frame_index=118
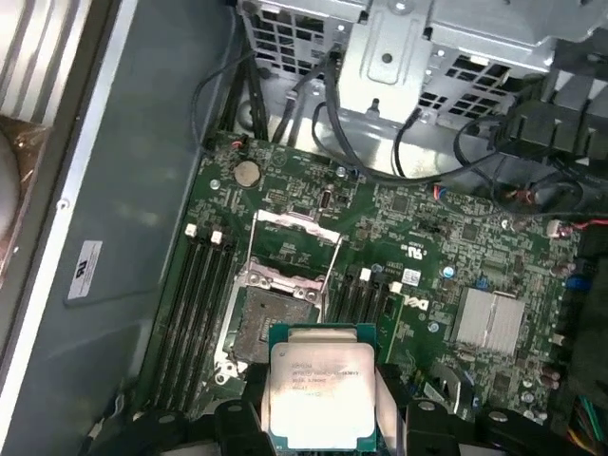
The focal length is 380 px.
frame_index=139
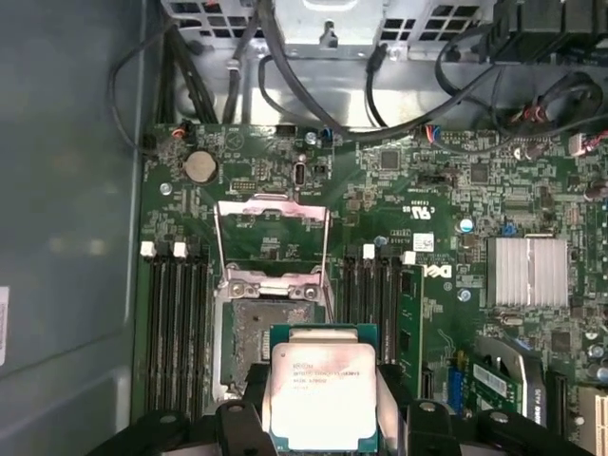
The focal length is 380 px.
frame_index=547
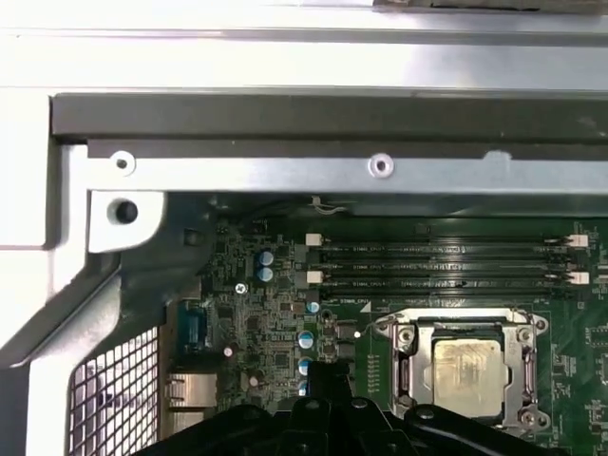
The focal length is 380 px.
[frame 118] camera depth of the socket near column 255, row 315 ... 29.0 cm
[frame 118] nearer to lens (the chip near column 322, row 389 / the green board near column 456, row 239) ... the chip
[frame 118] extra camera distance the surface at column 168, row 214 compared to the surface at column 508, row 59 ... 5.4 cm
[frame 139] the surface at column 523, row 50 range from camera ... 18.7 cm
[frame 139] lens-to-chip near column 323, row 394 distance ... 15.3 cm
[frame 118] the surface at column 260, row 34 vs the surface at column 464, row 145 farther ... the surface at column 464, row 145
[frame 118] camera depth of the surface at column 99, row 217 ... 19.1 cm
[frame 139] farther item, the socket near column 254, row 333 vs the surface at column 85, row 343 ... the socket near column 254, row 333
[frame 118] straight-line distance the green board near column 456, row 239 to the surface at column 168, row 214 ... 22.0 cm
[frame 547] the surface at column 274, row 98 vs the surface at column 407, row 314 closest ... the surface at column 274, row 98
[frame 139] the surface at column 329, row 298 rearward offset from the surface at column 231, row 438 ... 14.2 cm
